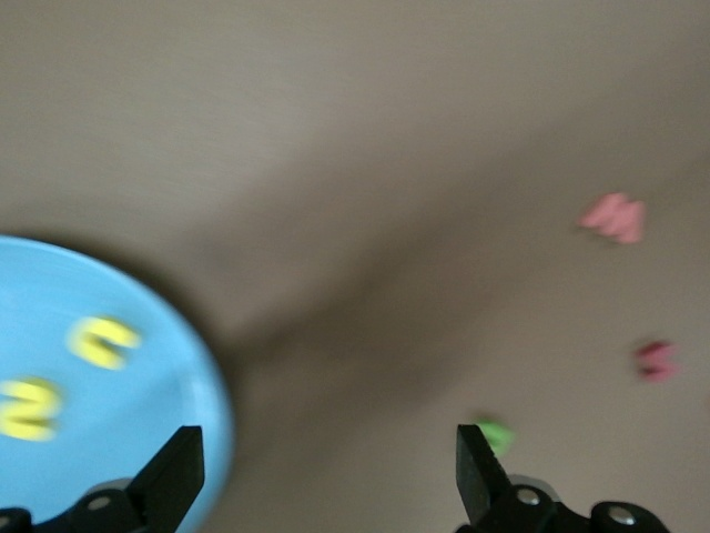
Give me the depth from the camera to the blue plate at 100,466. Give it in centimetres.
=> 23
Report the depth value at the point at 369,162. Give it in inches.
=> 9
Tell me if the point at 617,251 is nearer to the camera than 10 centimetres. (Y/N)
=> N.
